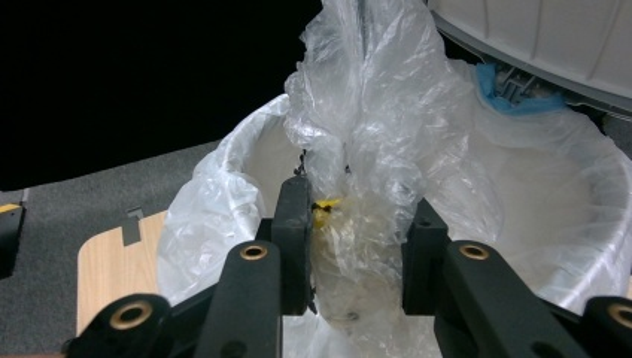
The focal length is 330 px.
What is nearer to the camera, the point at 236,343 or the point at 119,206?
the point at 236,343

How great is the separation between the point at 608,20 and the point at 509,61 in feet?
0.217

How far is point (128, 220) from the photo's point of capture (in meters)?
0.448

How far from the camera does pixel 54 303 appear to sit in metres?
1.011

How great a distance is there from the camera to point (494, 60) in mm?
227

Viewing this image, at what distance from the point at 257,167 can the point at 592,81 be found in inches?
7.82

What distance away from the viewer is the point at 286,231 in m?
0.076

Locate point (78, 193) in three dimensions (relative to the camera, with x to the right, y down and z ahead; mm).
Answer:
(-958, 58, 1299)

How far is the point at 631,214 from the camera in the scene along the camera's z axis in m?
0.151

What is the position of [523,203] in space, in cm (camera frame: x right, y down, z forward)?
(14.8, 1.8, 22.9)

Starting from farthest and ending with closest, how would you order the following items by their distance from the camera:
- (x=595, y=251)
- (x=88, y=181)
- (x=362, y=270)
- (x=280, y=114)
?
(x=88, y=181) > (x=280, y=114) > (x=595, y=251) > (x=362, y=270)

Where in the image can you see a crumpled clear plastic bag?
(365, 140)

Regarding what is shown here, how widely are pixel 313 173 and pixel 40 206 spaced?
5.192ft

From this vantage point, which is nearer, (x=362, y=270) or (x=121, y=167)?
(x=362, y=270)

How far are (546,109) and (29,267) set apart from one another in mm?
1469

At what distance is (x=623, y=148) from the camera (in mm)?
1389

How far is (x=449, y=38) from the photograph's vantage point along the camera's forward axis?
24.1cm

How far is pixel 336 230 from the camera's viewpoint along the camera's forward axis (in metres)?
0.092
